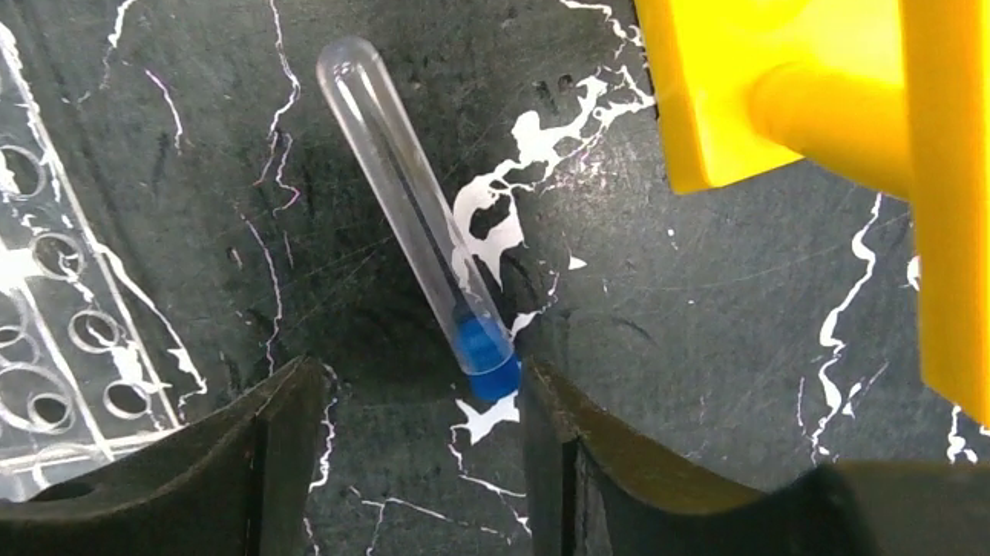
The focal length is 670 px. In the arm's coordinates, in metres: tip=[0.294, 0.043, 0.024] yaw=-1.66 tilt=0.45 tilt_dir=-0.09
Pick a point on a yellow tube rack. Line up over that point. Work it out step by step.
Yellow tube rack: pixel (874, 120)
Spot straight below the gripper: (418, 344)
Gap right in the picture ≈ 0.066 m
Gap up in the picture ≈ 0.062 m
Picture right, in the arm's axes = (cos(yaw), sin(yaw)) = (cos(-1.66), sin(-1.66)) = (-0.089, -0.996)
Picture up, in the arm's axes = (-sin(yaw), cos(yaw)) = (0.996, -0.089)
Move = gap right × picture right + gap up × picture up = 0.066 × (-0.089, -0.996) + 0.062 × (0.996, -0.089) = (0.056, -0.071) m
Target = tip + move = (0.294, 0.043) + (0.056, -0.071) = (0.350, -0.028) m
Length of the move = √(0.056² + (-0.071)²) = 0.090 m
Lined up already (within 0.02 m)? 0.090 ≥ 0.02, so no
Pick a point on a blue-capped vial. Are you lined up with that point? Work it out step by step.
Blue-capped vial: pixel (422, 225)
Spot straight below the gripper: (418, 344)
Gap right in the picture ≈ 0.002 m
Gap up in the picture ≈ 0.030 m
Picture right, in the arm's axes = (cos(yaw), sin(yaw)) = (cos(-1.66), sin(-1.66)) = (-0.089, -0.996)
Picture up, in the arm's axes = (-sin(yaw), cos(yaw)) = (0.996, -0.089)
Move = gap right × picture right + gap up × picture up = 0.002 × (-0.089, -0.996) + 0.030 × (0.996, -0.089) = (0.030, -0.005) m
Target = tip + move = (0.294, 0.043) + (0.030, -0.005) = (0.324, 0.038) m
Length of the move = √(0.030² + (-0.005)²) = 0.030 m
Lined up (within 0.02 m)? 0.030 ≥ 0.02, so no
